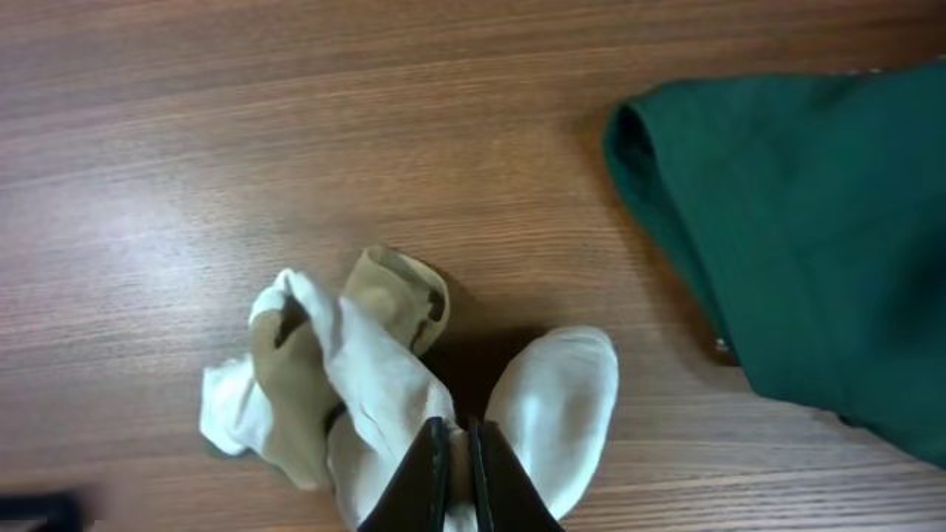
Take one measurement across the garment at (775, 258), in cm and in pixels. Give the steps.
True size ~ 16.9 cm
Endpoints: (775, 76), (775, 398)
Size in the image = 398 - 76 = 322 px
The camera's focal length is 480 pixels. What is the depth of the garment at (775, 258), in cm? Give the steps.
Depth = focal length * true size / size in the image = 480 * 16.9 / 322 = 25.2 cm
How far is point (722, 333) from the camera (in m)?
0.254
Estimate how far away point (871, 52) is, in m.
0.289
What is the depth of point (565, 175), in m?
0.294
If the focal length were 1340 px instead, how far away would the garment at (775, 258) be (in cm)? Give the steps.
Depth = focal length * true size / size in the image = 1340 * 16.9 / 322 = 70.3 cm
